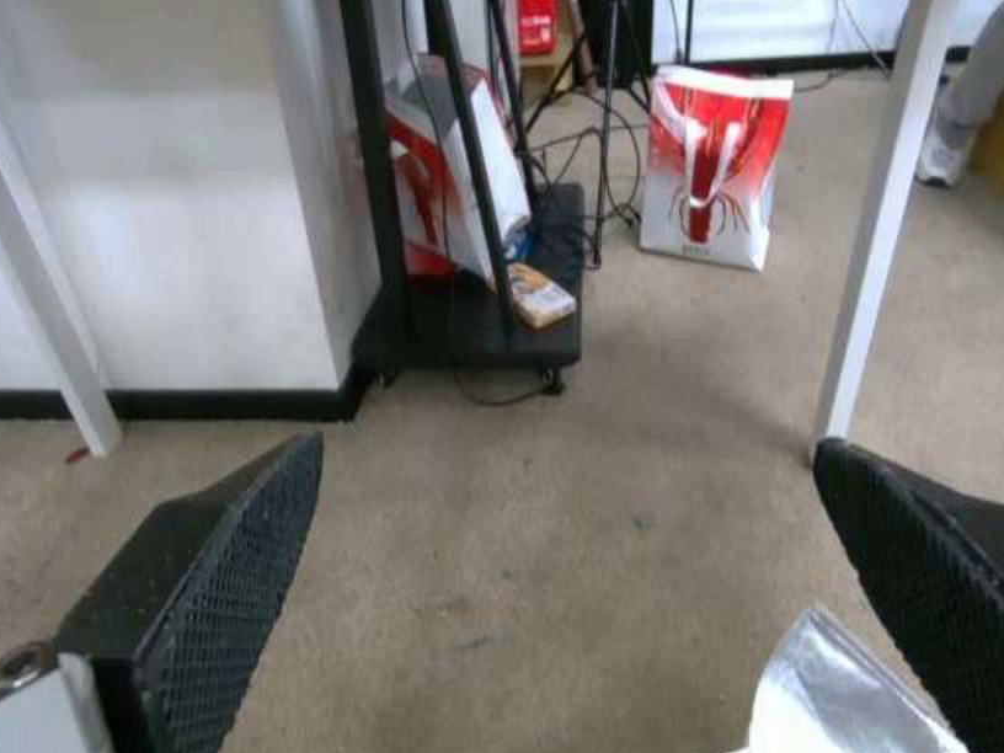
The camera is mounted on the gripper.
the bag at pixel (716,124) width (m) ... 0.271
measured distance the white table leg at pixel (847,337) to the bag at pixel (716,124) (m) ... 0.609
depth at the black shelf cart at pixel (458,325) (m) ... 1.126
